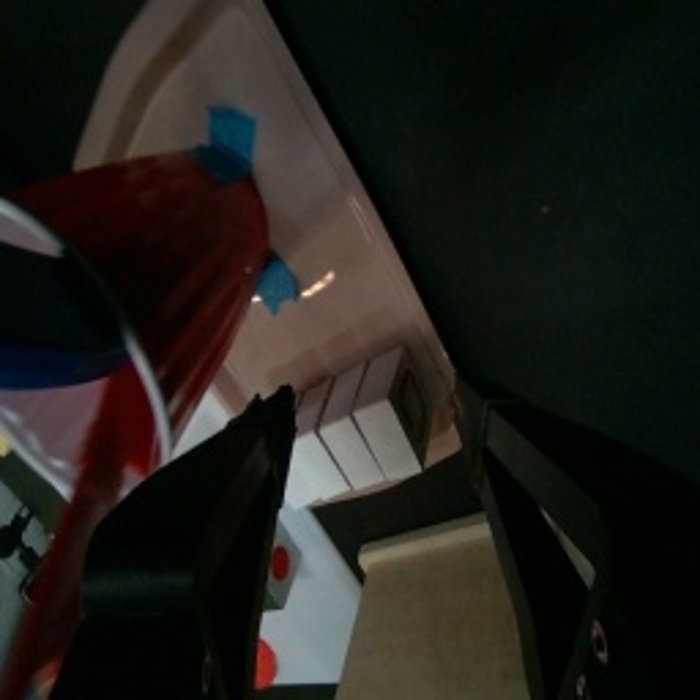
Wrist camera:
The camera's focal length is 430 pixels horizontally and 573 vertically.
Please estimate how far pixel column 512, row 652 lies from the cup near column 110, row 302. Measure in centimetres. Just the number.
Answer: 21.0
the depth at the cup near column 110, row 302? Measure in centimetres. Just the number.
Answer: 12.3
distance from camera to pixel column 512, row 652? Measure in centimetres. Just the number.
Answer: 20.9
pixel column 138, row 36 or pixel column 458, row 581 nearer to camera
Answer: pixel column 138, row 36
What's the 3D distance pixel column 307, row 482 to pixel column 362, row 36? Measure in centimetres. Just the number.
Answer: 17.4
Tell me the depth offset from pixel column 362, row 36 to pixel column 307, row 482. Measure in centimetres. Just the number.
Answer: 7.2
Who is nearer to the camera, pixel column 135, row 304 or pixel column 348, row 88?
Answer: pixel column 135, row 304
